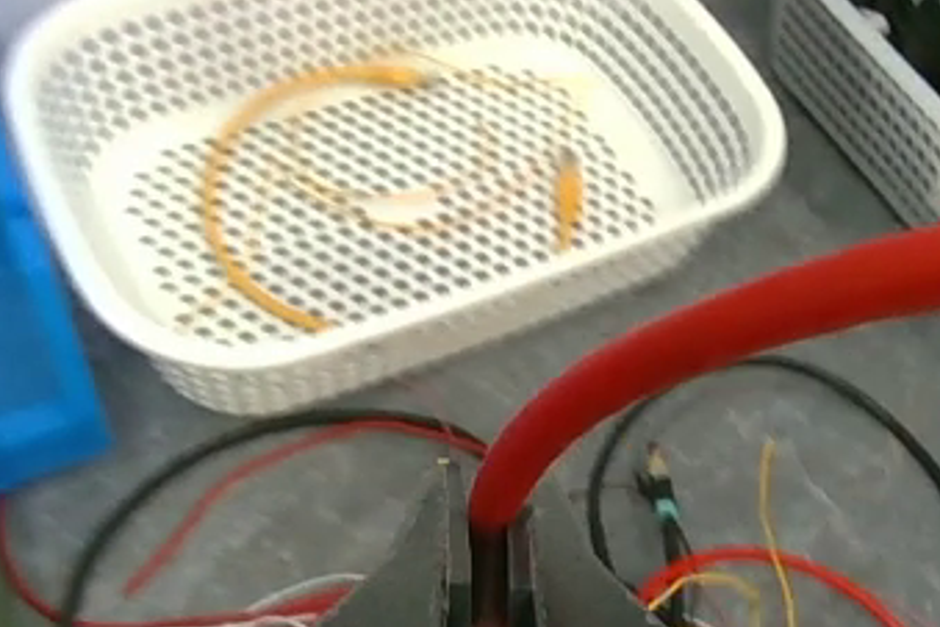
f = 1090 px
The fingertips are 0.320 metres off the work surface.
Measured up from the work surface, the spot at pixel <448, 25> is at 0.027 metres.
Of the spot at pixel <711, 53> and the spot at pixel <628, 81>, the spot at pixel <628, 81> is lower.
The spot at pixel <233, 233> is 0.000 metres above the work surface.
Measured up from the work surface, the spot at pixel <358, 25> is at 0.039 metres.
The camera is 0.453 metres above the work surface.
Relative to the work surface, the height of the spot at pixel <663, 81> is 0.046 metres.
